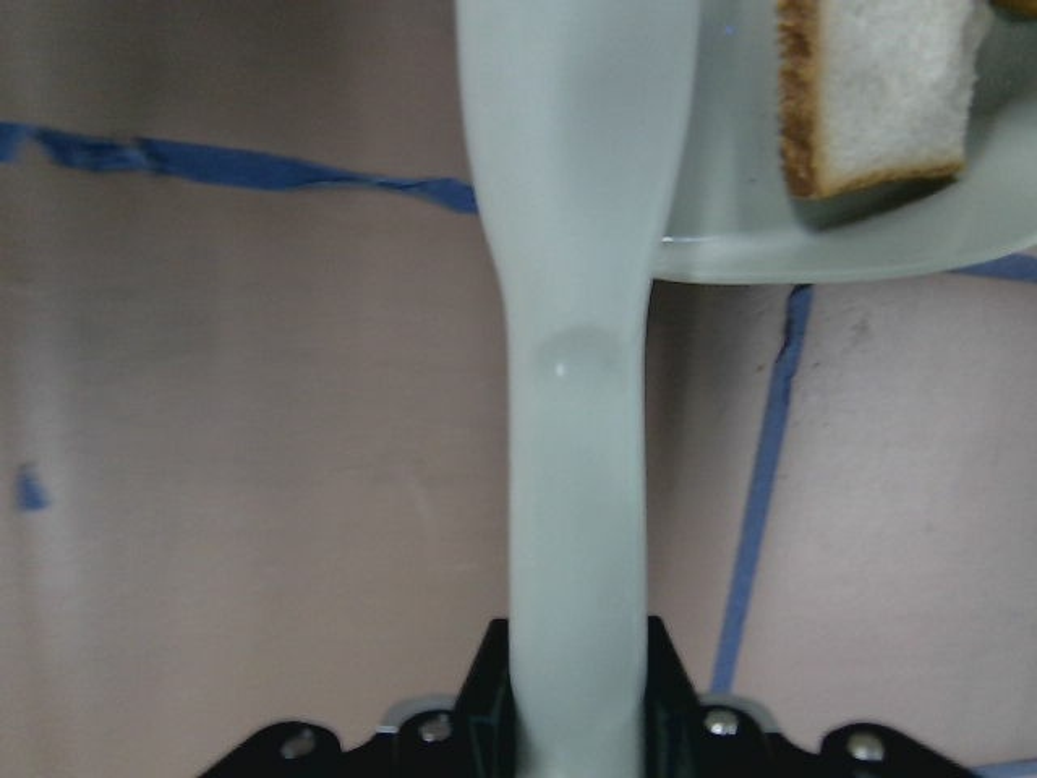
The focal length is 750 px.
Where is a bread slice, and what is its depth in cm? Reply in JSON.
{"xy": [877, 72], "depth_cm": 20.3}
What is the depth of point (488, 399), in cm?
24.6
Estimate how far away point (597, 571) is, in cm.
13.5
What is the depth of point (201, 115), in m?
0.20
